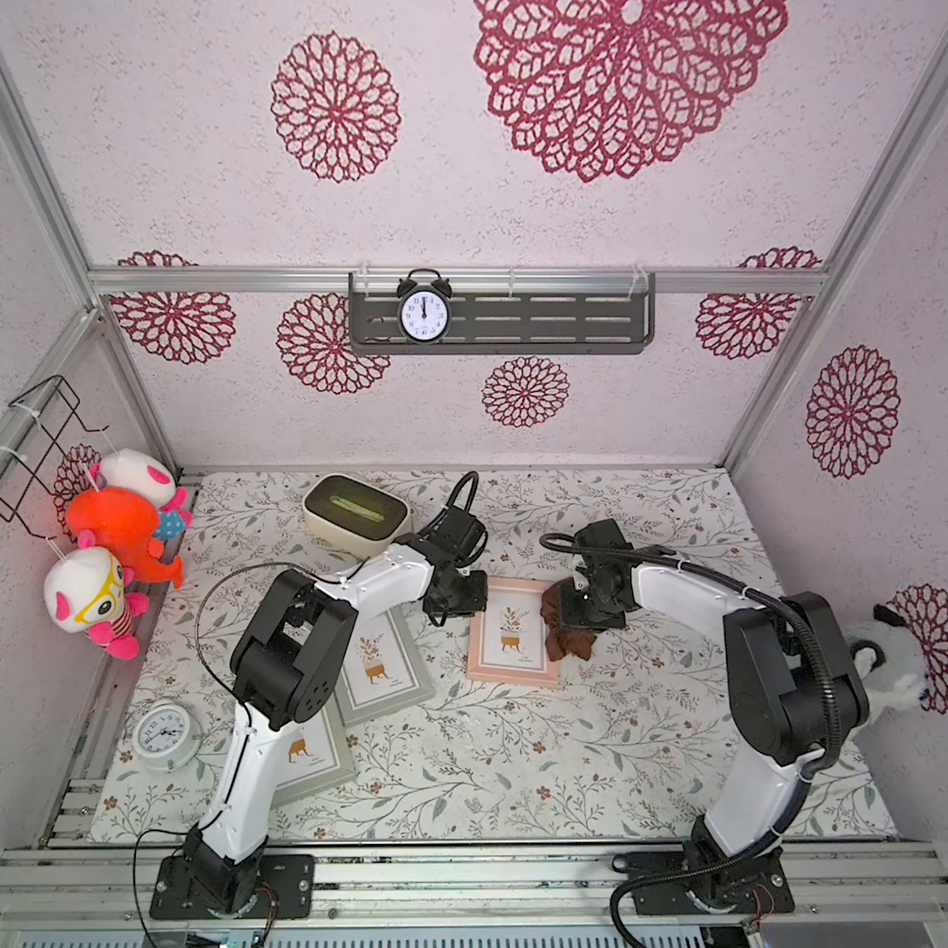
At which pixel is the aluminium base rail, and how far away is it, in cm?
(878, 885), 77.1 cm
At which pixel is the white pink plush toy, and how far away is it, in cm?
(137, 472), 95.8 cm
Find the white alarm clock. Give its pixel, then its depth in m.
(167, 735), 0.848 m
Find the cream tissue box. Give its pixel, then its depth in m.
(342, 515), 1.079 m
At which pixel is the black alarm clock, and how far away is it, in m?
(424, 296), 0.907 m
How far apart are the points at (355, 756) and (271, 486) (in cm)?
59.2
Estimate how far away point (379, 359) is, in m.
1.086
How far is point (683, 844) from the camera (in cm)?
70.3
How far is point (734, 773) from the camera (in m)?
0.607
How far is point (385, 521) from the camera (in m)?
1.070
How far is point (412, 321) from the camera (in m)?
0.919
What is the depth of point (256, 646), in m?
0.584
